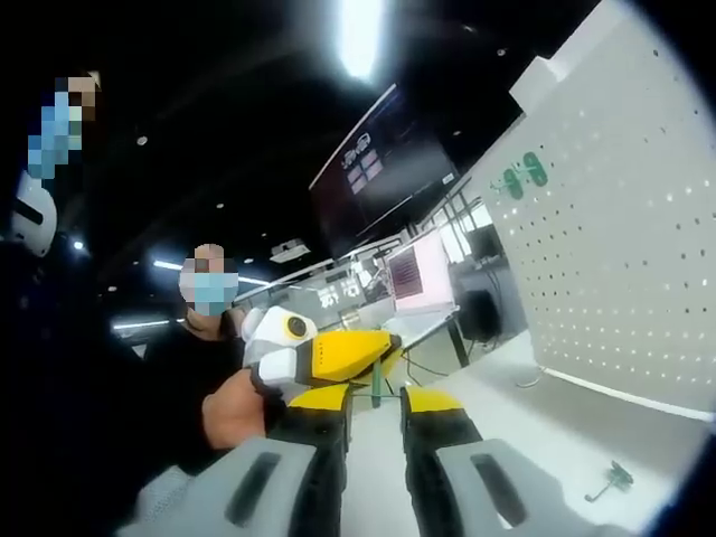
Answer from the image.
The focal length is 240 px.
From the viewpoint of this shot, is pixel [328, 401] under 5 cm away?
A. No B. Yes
A
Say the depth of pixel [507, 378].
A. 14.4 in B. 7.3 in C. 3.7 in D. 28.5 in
A
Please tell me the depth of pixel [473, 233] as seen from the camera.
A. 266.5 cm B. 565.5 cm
A
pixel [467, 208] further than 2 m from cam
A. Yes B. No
A
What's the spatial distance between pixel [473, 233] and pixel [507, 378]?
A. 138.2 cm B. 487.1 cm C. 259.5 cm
C
